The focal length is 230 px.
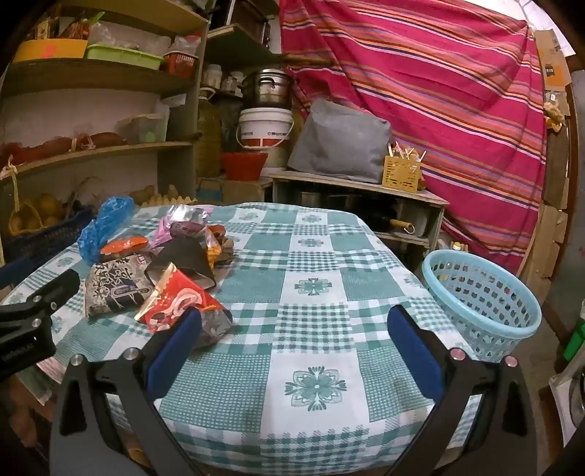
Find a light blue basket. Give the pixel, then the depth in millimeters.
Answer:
(482, 300), 339 millimeters

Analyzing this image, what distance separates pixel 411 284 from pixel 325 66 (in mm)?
1315

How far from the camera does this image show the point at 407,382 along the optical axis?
0.148 meters

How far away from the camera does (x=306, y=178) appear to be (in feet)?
2.937

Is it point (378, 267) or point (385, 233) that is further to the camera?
point (385, 233)

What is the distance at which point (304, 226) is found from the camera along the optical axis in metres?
0.524

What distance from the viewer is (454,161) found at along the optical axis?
95.2 centimetres

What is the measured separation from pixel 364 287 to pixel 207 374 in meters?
0.218

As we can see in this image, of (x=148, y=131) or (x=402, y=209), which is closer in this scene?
(x=148, y=131)

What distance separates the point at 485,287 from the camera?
0.337 m

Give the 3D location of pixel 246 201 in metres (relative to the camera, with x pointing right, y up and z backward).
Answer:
(-0.190, 0.153, -0.886)

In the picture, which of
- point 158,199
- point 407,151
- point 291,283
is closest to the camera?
point 291,283

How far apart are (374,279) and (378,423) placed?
0.213 meters

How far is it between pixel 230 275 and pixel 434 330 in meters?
0.273

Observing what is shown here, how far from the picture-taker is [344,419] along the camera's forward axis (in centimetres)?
12.3

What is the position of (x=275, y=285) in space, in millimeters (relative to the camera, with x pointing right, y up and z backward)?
(-24, -60, -289)

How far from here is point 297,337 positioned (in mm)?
204

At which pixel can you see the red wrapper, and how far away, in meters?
(175, 297), 0.215 meters

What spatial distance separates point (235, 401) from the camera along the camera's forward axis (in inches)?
5.30
